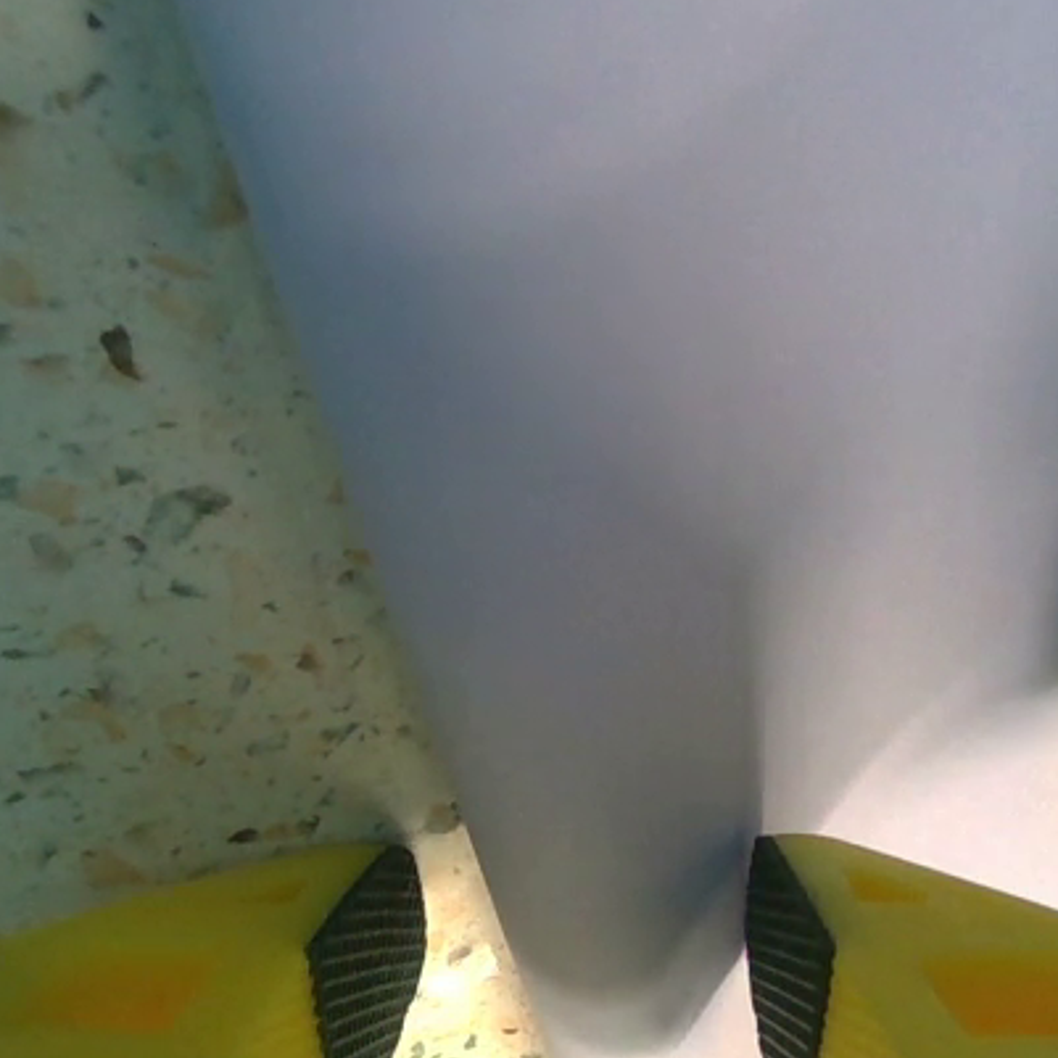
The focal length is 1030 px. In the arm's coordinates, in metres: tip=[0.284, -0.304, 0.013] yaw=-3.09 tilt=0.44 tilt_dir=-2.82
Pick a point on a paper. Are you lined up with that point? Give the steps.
Paper: pixel (766, 270)
Spot straight below the gripper: (553, 861)
Gap right in the image: about 0.018 m
Gap up in the image: about 0.053 m
Image right, in the arm's axes = (cos(yaw), sin(yaw)) = (cos(-3.09), sin(-3.09)) = (-0.999, -0.052)
Image up, in the arm's axes = (-sin(yaw), cos(yaw)) = (0.052, -0.999)
Move = gap right * image right + gap up * image up = 0.018 * (-0.999, -0.052) + 0.053 * (0.052, -0.999) = (-0.015, -0.054) m
New position = tip + move = (0.284, -0.304) + (-0.015, -0.054) = (0.269, -0.358) m
Length of the move = sqrt((-0.015)^2 + (-0.054)^2) = 0.056 m
Lined up (within 0.02 m)? 0.056 >= 0.02, so no
